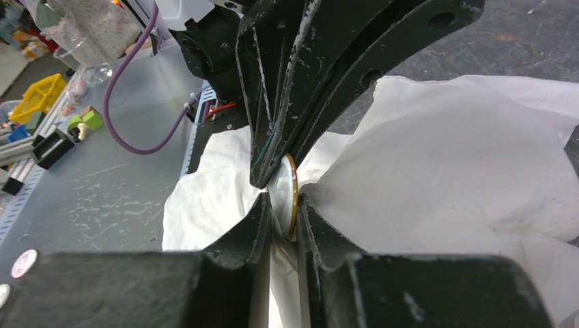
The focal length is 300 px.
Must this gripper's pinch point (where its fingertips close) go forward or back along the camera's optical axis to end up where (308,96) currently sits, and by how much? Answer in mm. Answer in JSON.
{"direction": "back", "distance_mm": 28}

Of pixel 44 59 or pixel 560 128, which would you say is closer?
pixel 560 128

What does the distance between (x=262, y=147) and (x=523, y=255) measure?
0.174 m

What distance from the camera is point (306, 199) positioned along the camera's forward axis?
0.428 ft

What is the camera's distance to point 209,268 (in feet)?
0.128

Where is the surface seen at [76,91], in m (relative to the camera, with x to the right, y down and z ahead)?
(-0.503, -0.173, 0.694)

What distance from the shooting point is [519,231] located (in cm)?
19.2

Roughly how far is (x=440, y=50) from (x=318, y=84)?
366 millimetres

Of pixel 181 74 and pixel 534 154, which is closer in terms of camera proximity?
pixel 534 154

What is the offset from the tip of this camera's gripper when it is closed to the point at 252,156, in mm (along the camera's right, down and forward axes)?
(-18, -21, 12)

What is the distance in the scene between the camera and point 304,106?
12.5 cm

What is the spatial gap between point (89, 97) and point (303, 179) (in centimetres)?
62.7

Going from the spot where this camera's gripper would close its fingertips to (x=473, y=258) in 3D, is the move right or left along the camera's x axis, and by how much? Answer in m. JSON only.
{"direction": "right", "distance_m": 0.023}

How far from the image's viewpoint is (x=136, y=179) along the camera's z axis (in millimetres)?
463

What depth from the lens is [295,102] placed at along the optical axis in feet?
0.402

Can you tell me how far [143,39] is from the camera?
0.378 m

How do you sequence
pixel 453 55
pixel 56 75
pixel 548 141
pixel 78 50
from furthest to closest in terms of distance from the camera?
pixel 56 75
pixel 78 50
pixel 453 55
pixel 548 141

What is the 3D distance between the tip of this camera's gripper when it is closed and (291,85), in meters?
0.059

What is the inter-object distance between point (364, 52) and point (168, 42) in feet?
2.436

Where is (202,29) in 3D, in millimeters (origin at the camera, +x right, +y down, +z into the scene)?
(-106, -168, 364)

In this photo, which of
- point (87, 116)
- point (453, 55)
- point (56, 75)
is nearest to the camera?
point (453, 55)

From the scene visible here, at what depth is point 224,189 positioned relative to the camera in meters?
0.338

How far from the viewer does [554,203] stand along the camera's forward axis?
0.624 ft

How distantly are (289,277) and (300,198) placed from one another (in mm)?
37

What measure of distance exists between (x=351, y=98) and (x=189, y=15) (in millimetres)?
308

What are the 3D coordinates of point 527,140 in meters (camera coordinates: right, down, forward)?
(0.176, -0.018, 0.215)

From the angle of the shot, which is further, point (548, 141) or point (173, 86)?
point (173, 86)
